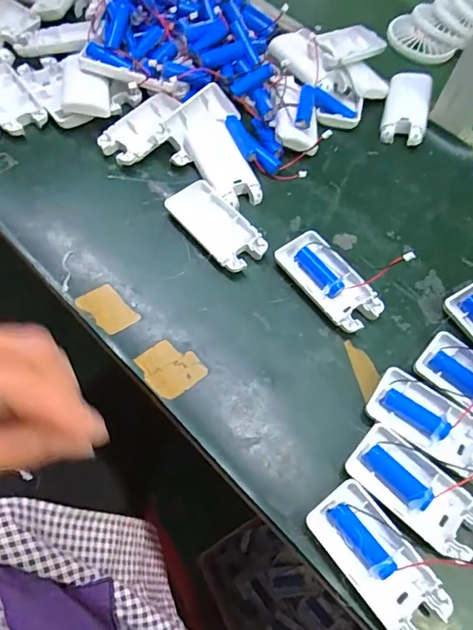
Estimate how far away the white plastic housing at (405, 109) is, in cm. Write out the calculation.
Edges: (419, 73), (407, 146)
Real span ≈ 7.8 cm
Span in the image = sqrt((419 - 407)^2 + (146 - 73)^2) = 74 px
Focal length ≈ 470 px
Depth = focal length * real span / span in the image = 470 * 7.8 / 74 = 49.5 cm
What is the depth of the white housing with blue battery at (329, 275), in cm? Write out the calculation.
Edges: (295, 237), (373, 320)
Real span ≈ 9.4 cm
Span in the image = sqrt((373 - 295)^2 + (320 - 237)^2) = 114 px
Depth = focal length * real span / span in the image = 470 * 9.4 / 114 = 38.8 cm
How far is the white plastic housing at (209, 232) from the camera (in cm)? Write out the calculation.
Edges: (185, 187), (259, 260)
Real span ≈ 9.2 cm
Span in the image = sqrt((259 - 185)^2 + (260 - 187)^2) = 104 px
Depth = focal length * real span / span in the image = 470 * 9.2 / 104 = 41.6 cm
